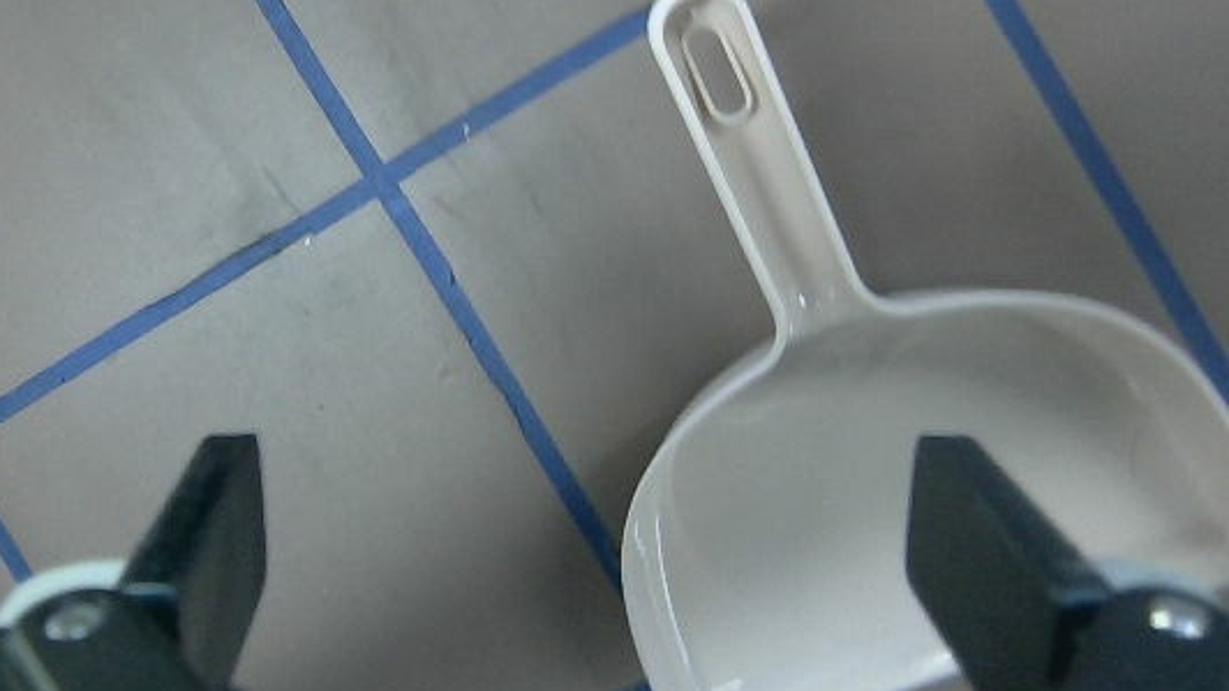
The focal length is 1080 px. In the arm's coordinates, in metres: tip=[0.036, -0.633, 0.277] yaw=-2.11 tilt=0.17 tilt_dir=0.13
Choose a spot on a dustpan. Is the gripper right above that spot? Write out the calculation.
Dustpan: pixel (779, 622)
Going straight down, the gripper lands at: (626, 262)
Gap right in the picture ≈ 0.059 m
Gap up in the picture ≈ -0.144 m
Picture right, in the arm's axes = (cos(yaw), sin(yaw)) = (cos(-2.11), sin(-2.11)) = (-0.513, -0.858)
Picture up, in the arm's axes = (-sin(yaw), cos(yaw)) = (0.858, -0.513)
Move = gap right × picture right + gap up × picture up = 0.059 × (-0.513, -0.858) + (-0.144) × (0.858, -0.513) = (-0.154, 0.023) m
New position = tip + move = (0.036, -0.633) + (-0.154, 0.023) = (-0.118, -0.610) m
Distance to move = √((-0.154)² + 0.023²) = 0.156 m
Lined up (within 0.02 m)? 0.156 ≥ 0.02, so no
